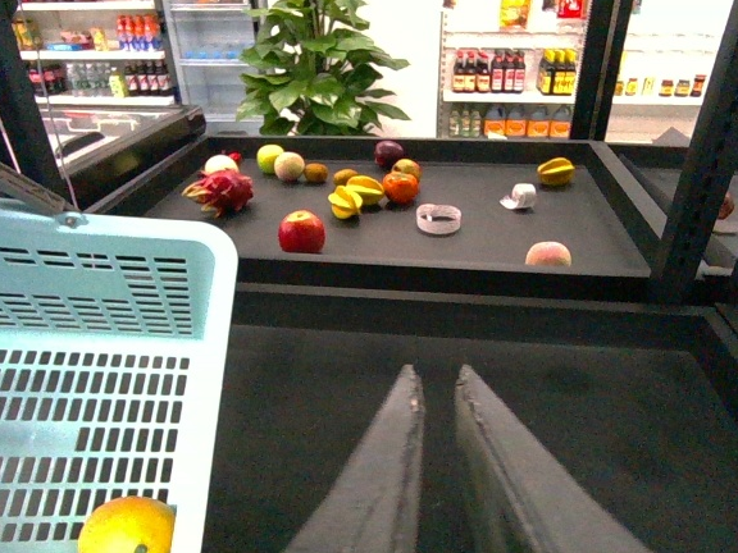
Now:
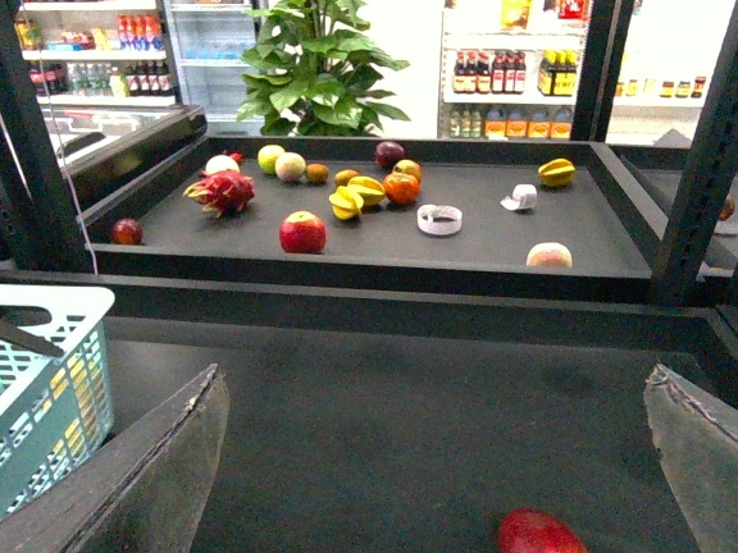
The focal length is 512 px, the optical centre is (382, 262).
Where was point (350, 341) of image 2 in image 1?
[349, 340]
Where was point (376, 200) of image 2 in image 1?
[375, 199]
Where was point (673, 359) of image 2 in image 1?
[672, 358]
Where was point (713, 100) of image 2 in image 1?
[711, 98]
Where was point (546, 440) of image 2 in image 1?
[545, 440]
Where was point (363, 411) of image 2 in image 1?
[362, 411]
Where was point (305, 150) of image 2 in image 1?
[304, 149]
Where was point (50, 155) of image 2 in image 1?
[48, 155]
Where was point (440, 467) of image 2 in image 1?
[439, 467]
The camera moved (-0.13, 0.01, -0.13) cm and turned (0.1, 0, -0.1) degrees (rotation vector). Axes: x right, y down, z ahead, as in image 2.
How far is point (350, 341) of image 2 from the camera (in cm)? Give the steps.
In image 1: (349, 340)
Lens distortion: small
With the camera's turn undone = (349, 340) rotated by (-0.1, 0, 0.1) degrees = (349, 341)
Parallax in x = 349 - 350 = -1 px, too small to triangulate
Depth by eye: about 80.0 cm
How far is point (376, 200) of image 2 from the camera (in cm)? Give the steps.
In image 1: (375, 199)
Lens distortion: small
With the camera's turn undone = (375, 199) rotated by (-0.1, 0, 0.1) degrees = (375, 200)
Parallax in x = 375 - 376 = -1 px, too small to triangulate
Depth by eye: about 112.2 cm
